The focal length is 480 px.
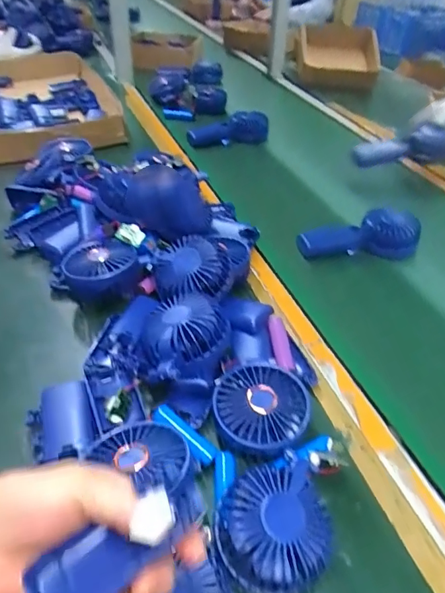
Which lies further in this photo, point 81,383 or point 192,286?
point 192,286

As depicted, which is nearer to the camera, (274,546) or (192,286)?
(274,546)

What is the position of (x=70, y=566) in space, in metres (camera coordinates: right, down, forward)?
(-0.081, 0.143, 0.261)

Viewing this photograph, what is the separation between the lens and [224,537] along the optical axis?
373 mm

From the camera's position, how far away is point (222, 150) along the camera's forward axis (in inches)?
39.97

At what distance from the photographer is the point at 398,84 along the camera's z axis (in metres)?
1.395

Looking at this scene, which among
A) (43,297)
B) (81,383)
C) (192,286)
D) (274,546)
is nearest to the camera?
(274,546)

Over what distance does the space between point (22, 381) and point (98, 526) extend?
271 mm

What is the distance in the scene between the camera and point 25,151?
94.0cm

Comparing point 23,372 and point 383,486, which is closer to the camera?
point 383,486

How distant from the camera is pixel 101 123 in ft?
3.220

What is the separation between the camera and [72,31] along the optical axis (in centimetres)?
181.9

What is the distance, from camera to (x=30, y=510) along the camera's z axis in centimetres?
25.1

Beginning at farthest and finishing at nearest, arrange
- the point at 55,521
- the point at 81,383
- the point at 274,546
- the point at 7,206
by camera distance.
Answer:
the point at 7,206 > the point at 81,383 > the point at 274,546 > the point at 55,521

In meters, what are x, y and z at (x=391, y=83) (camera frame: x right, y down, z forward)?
(0.499, -0.627, 1.395)

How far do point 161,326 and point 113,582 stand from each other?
25.8 cm

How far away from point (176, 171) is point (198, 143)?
0.327 meters

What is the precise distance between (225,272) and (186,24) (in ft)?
6.199

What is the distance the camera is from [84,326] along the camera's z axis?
0.584 metres

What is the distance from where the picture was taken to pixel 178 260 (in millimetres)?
559

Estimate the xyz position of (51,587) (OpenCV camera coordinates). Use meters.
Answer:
(-0.088, 0.150, 0.254)

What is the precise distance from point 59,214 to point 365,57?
118.7 centimetres

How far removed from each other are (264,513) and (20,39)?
1662 mm
